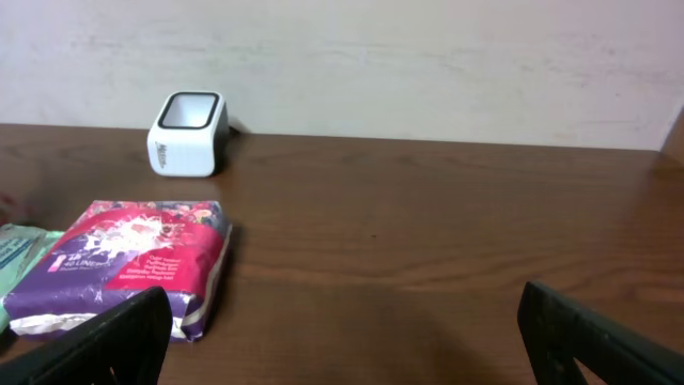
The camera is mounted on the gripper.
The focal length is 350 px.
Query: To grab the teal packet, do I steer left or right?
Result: Left.
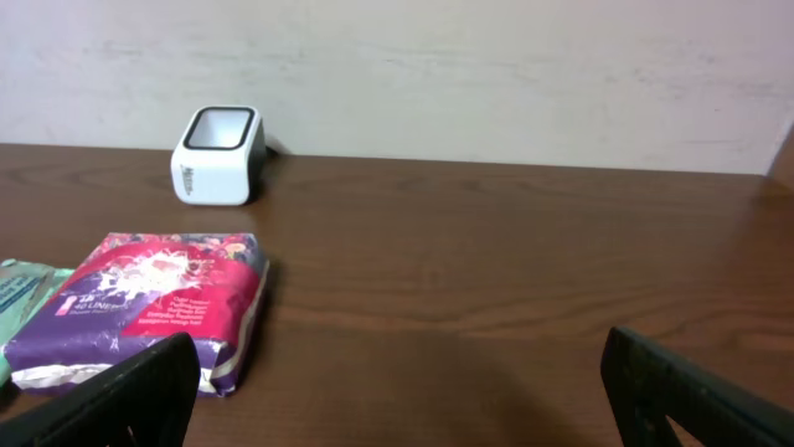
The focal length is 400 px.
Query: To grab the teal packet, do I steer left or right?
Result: Left.
